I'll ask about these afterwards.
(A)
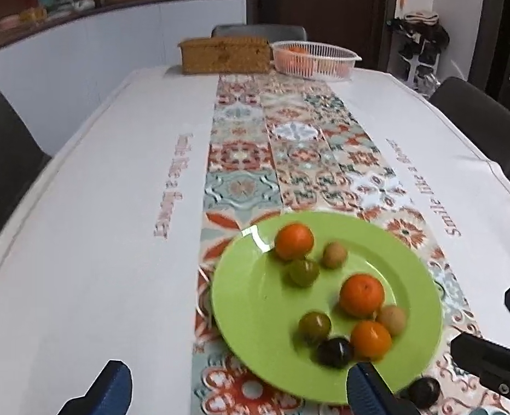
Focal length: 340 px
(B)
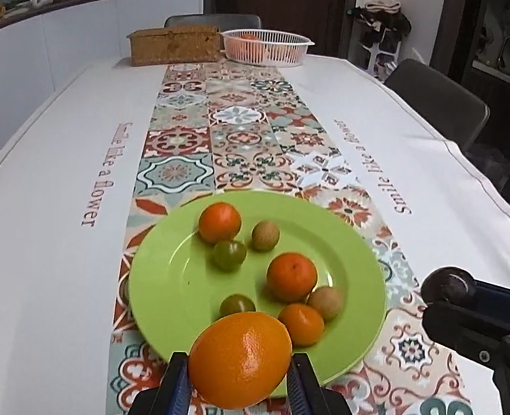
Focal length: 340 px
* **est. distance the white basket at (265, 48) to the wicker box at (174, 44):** 0.252 m.
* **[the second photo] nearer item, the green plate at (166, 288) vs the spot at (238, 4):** The green plate at (166, 288).
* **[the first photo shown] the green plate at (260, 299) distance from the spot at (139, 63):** 1.871 m.
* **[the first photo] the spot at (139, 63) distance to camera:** 1.770 m.
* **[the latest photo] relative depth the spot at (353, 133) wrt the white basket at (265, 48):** -0.282 m.
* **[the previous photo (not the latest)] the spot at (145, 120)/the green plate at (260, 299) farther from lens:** The spot at (145, 120).
